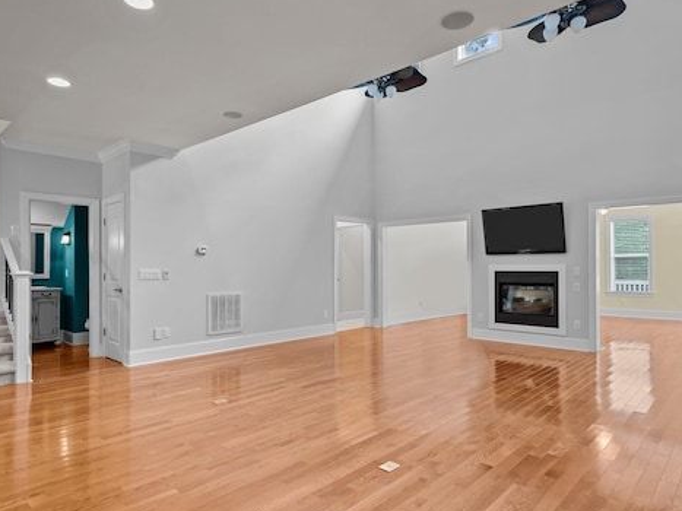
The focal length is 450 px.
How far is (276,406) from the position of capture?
3834 mm

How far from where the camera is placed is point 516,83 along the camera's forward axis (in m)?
6.97

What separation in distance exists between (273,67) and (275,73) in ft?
0.32

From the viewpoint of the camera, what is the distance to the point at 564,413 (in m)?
3.61

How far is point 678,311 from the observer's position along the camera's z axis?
30.7 feet

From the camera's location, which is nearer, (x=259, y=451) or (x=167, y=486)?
(x=167, y=486)

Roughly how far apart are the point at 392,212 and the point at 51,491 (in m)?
7.00

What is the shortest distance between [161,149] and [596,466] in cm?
559

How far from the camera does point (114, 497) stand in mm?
2307

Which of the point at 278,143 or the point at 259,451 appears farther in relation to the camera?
the point at 278,143

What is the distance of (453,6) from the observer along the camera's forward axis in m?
2.66

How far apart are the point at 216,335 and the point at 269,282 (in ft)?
3.92

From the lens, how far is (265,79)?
3636 millimetres

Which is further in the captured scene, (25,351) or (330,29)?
(25,351)

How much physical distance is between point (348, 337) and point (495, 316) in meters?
2.42

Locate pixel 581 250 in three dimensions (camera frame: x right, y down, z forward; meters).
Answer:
(3.36, -0.06, 6.32)

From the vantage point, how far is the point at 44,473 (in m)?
2.58

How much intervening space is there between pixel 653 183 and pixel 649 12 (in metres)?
2.18

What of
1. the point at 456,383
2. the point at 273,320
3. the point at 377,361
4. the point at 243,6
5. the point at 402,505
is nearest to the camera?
the point at 402,505

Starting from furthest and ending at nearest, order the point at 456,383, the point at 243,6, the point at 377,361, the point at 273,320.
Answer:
the point at 273,320 → the point at 377,361 → the point at 456,383 → the point at 243,6

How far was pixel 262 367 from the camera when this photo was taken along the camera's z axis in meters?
5.37

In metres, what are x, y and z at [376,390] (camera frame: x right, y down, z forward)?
(0.34, 1.32, 4.32)

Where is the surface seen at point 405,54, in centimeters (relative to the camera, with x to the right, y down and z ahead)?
(45, -142, 324)
